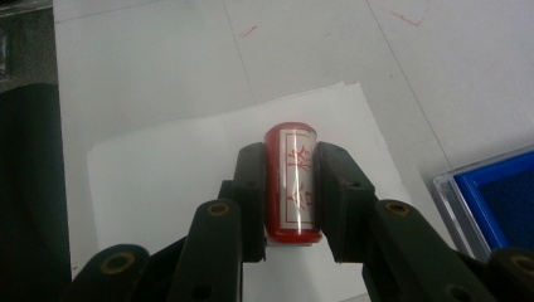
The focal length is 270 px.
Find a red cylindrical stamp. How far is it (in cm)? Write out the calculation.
Location: (290, 141)
Endpoints: (291, 122), (293, 243)
Size in pixels = √((293 - 291)² + (243 - 122)²) = 121 px
Real size ≈ 4.2 cm
Depth = focal length · real size / size in pixels = 270 · 4.2 / 121 = 9.4 cm
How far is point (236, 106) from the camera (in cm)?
15.6
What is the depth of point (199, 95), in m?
0.158
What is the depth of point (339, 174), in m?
0.081
